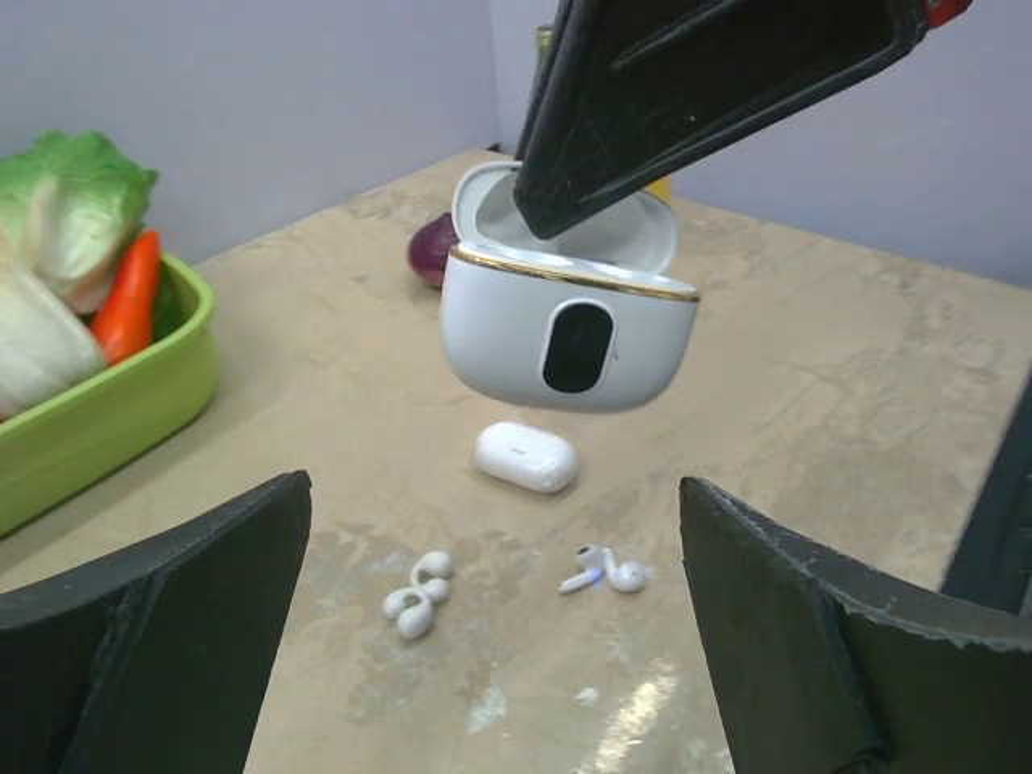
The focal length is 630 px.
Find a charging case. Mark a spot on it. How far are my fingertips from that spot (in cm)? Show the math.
Where the fingertips would meet: at (491, 496), depth ≈ 14.8 cm
Charging case: at (565, 339), depth ≈ 12.2 cm
Ahead = object depth − fingertip depth = 12.2 − 14.8 = -2.6 cm
Right of the fingertips ≈ 1.6 cm
Down from the fingertips ≈ -3.5 cm
Total distance = √(ahead² + right² + down²) = √((-2.6)² + 1.6² + (-3.5)²) = 4.6 cm
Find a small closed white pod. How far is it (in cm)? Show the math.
Pixel: (526, 457)
Edges: (476, 442), (576, 472)
Size in pixels = √((576 − 476)² + (472 − 442)²) = 104 px
Real size ≈ 6.6 cm
Distance = focal length × real size / size in pixels = 630 × 6.6 / 104 = 40.0 cm
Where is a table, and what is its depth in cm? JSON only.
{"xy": [839, 387], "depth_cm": 45.2}
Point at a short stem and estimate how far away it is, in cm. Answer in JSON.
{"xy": [581, 581], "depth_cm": 33.6}
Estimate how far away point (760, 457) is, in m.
0.404
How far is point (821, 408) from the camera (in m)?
0.436
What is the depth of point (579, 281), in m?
0.119
